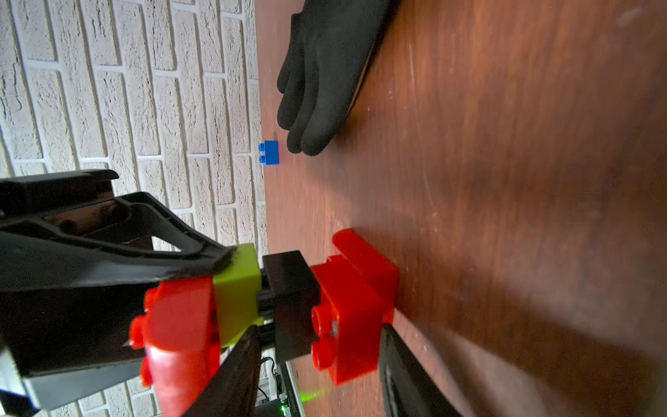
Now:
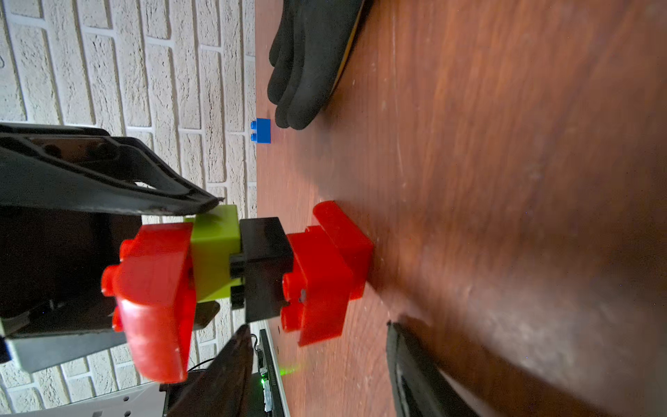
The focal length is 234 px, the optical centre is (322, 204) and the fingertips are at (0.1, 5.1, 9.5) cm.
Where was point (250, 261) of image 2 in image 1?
[277, 297]
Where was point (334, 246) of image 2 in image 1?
[360, 275]
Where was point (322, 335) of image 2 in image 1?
[358, 370]
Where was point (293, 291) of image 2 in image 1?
[323, 324]
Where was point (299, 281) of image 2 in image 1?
[329, 313]
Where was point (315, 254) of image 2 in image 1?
[342, 285]
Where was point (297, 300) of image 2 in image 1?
[328, 333]
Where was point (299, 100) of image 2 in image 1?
[313, 128]
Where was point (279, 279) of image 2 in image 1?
[308, 313]
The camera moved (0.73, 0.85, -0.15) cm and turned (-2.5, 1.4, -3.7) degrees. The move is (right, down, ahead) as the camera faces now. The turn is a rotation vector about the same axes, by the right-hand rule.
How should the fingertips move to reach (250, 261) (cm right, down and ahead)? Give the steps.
Match in image 1: (277, 297)
Lens distortion: small
With the camera's turn undone = (277, 297) rotated by (2.5, -1.4, 3.7) degrees = (266, 283)
Shift in y = 283 − 261 = 22 px
Pixels from centre = 283 − 204 = 79 px
Depth = (focal length × move down − pixels from centre × move ahead) / shift = (234 × 0.85 − 79 × (-0.15)) / 22 = (198.9 − (-11.85)) / 22 = 210.75 / 22 = 9.6 cm
Right of the camera = (x − centre x) × depth / focal length = (250 − 322) × 9.6 / 234 = -3.0 cm
Down from the camera = (y − centre y) × depth / focal length = (261 − 204) × 9.6 / 234 = 2.3 cm
From the fingertips = (right, down, depth) − fingertips = (-3.0, 2.3, 9.6) − (0.1, 5.1, 9.5) = (-3.1, -2.8, 0.1) cm
Is that point where the fingertips would close? no
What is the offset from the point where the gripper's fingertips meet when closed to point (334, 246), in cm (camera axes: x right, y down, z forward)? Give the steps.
Match in image 1: (360, 275)
Lens distortion: small
With the camera's turn undone = (360, 275) rotated by (2.5, -1.4, 3.7) degrees = (349, 266)
Shift in y = 266 − 246 = 20 px
Pixels from centre = 266 − 204 = 62 px
Depth = (focal length × move down − pixels from centre × move ahead) / shift = (234 × 0.85 − 62 × (-0.15)) / 20 = (198.9 − (-9.3)) / 20 = 208.2 / 20 = 10.4 cm
Right of the camera ≈ 0.5 cm
Down from the camera ≈ 1.7 cm
From the fingertips = (right, down, depth) − fingertips = (0.5, 1.7, 10.4) − (0.1, 5.1, 9.5) = (0.4, -3.4, 0.9) cm
Is that point where the fingertips would close? no
